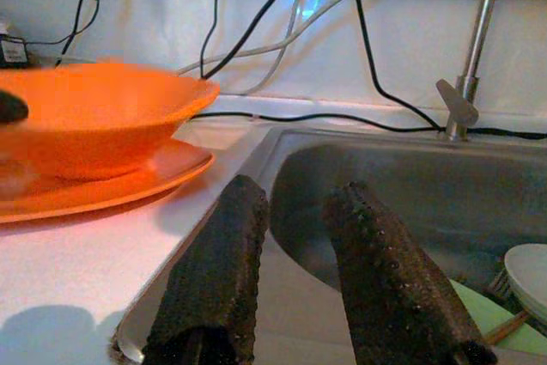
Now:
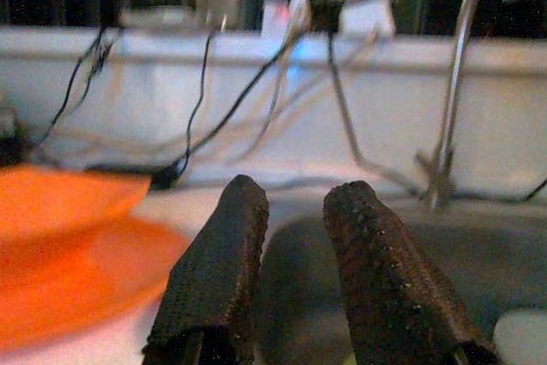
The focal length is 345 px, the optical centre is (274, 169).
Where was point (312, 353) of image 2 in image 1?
[324, 276]
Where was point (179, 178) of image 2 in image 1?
hidden
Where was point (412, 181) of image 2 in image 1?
[433, 113]
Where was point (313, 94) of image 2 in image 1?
[333, 18]
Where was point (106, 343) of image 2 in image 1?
[128, 227]
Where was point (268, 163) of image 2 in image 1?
[283, 94]
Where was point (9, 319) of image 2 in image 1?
[34, 203]
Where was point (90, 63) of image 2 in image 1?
out of view
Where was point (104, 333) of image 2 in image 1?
[126, 220]
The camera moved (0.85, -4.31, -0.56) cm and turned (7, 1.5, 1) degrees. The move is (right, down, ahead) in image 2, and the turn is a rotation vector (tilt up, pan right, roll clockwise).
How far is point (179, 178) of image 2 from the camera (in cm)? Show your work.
Same point in image 1: hidden, so can't triangulate
Estimated depth ≈ 56.8 cm
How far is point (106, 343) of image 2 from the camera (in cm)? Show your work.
Same point in image 1: (128, 227)
Lens distortion: small
Corrected for the turn = (128, 227) rotated by (-7, -1.5, -1) degrees = (114, 275)
Parallax in y = 275 - 343 = -68 px
Pixels from centre = 275 - 169 = 106 px
Depth = (focal length × move down - pixels from centre × move ahead) / parallax = (345 × (-4.31) - 106 × (-0.56)) / (-68) = (-1486.95 - (-59.36)) / (-68) = -1427.59 / (-68) = 21.0 cm
